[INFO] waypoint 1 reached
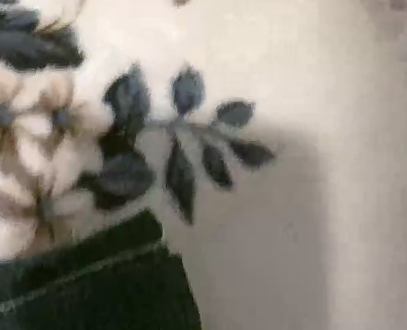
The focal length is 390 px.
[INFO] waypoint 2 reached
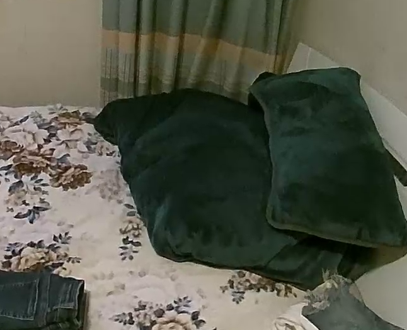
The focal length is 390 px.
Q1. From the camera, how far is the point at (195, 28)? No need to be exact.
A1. Roughly 54 inches.

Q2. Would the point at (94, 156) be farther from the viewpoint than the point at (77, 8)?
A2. No.

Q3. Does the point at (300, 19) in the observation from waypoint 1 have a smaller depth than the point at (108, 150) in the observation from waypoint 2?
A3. Yes.

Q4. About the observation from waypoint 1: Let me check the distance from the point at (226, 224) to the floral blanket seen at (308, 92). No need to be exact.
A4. Roughly 4 inches.

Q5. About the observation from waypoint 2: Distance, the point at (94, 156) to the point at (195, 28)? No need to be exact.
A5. Roughly 26 inches.

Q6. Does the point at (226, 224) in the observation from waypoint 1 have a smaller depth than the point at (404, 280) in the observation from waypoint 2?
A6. Yes.

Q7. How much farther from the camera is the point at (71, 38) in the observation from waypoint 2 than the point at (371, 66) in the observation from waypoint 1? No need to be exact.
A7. 43 inches.

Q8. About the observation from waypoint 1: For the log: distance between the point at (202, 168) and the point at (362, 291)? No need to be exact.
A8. Roughly 4 inches.

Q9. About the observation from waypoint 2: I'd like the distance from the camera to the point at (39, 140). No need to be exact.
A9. Roughly 42 inches.

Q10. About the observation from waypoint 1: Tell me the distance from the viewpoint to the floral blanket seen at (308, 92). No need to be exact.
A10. Roughly 9 inches.

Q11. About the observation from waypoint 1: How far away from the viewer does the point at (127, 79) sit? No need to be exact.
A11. Roughly 8 inches.

